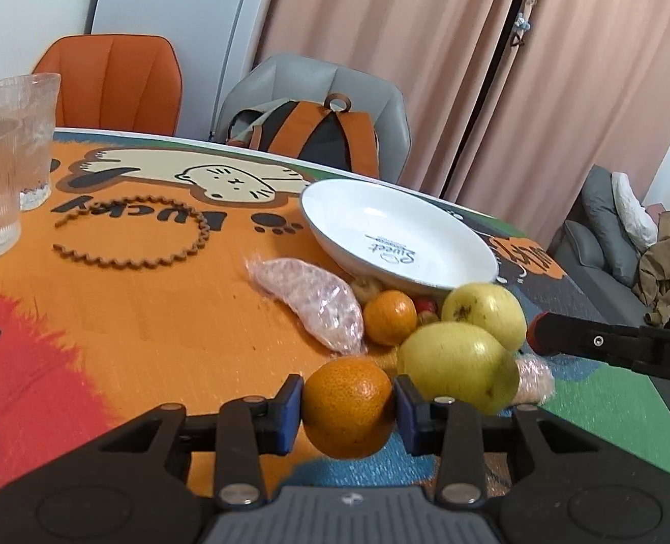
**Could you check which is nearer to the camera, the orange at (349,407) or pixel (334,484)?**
orange at (349,407)

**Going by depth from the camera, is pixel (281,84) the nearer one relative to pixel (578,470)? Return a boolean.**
false

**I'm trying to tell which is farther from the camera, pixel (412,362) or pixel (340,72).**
pixel (340,72)

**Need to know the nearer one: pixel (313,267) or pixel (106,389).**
pixel (106,389)

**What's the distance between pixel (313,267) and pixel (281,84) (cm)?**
75.6

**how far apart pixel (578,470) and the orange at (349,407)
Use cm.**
7.8

